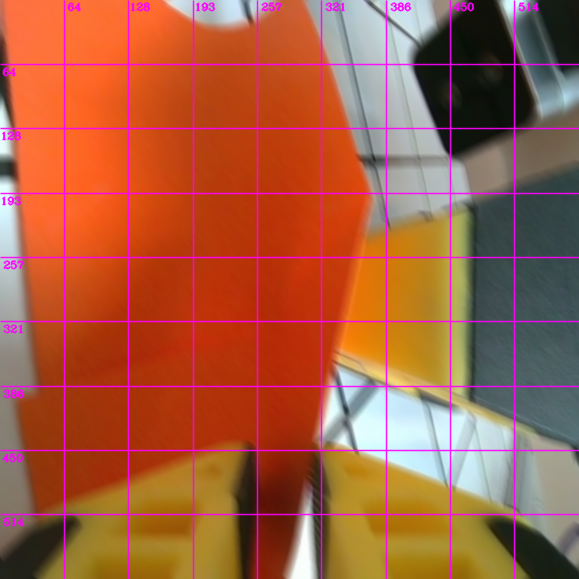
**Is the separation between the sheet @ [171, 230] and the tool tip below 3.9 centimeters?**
no

